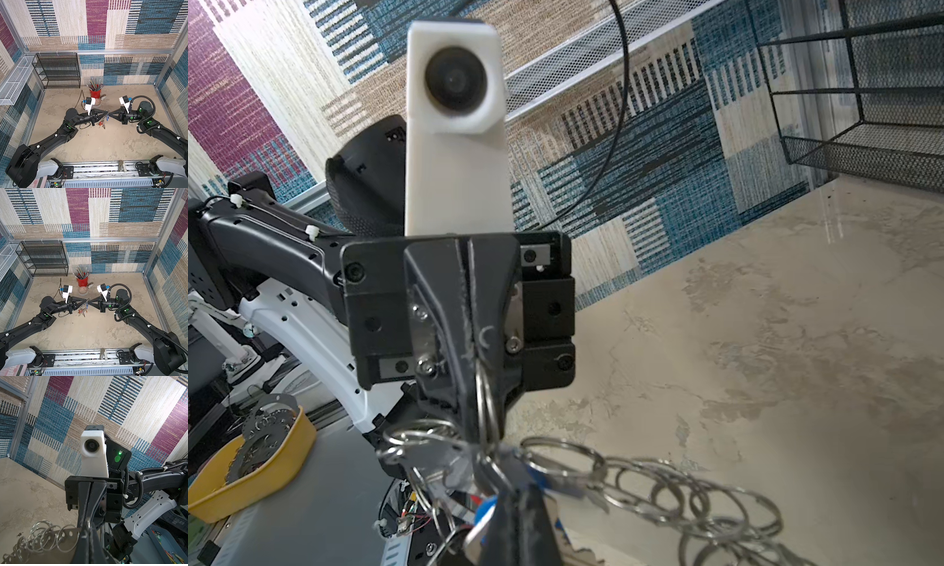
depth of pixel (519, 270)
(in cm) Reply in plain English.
Roughly 14.7 cm from the viewpoint.

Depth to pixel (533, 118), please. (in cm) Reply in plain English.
About 65.9 cm.

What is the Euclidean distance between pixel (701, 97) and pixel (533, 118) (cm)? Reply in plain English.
Close to 29.3 cm.

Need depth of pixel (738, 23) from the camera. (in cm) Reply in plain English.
Its depth is about 66.6 cm.

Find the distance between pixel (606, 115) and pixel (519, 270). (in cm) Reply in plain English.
Close to 60.3 cm.

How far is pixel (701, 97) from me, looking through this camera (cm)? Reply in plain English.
69.9 cm from the camera.

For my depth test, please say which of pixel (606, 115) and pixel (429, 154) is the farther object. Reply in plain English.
Pixel (606, 115) is the more distant one.

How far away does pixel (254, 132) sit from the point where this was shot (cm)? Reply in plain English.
About 57.9 cm.

